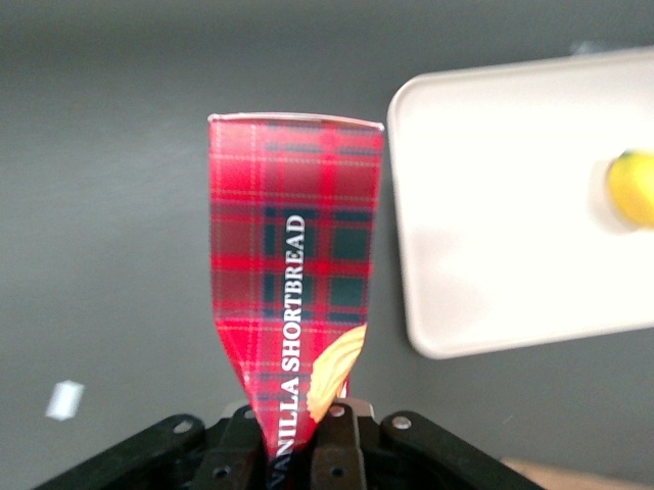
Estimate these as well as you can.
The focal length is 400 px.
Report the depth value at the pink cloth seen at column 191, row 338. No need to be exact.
I can't tell, because I don't see any pink cloth.
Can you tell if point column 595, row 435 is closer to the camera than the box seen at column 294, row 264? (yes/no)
No
